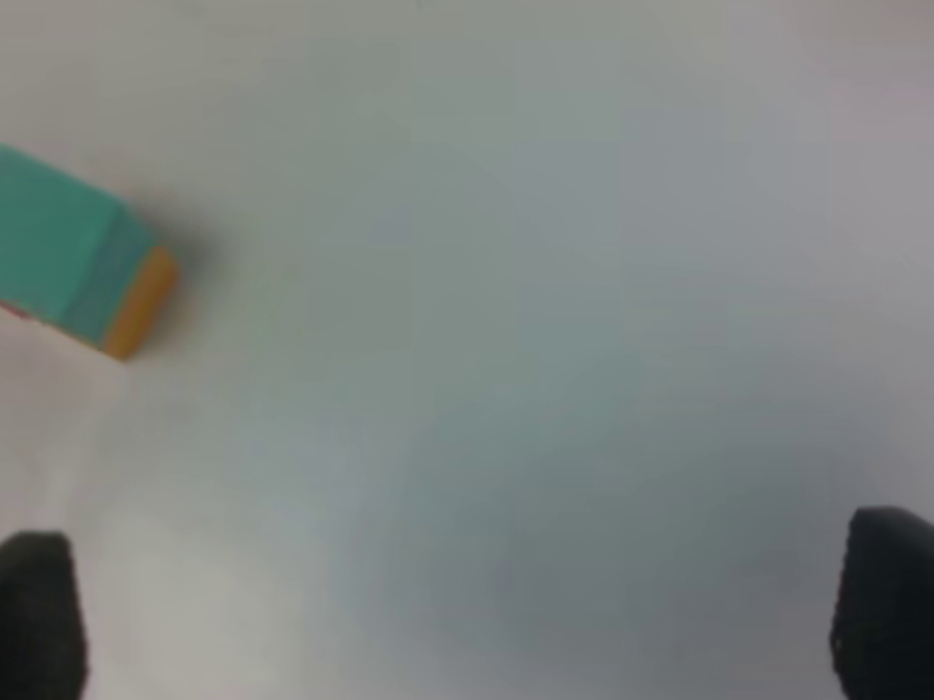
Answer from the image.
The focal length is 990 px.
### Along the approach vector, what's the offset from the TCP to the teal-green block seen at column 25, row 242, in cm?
18.5 cm

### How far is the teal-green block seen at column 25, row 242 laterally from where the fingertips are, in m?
0.111 m left

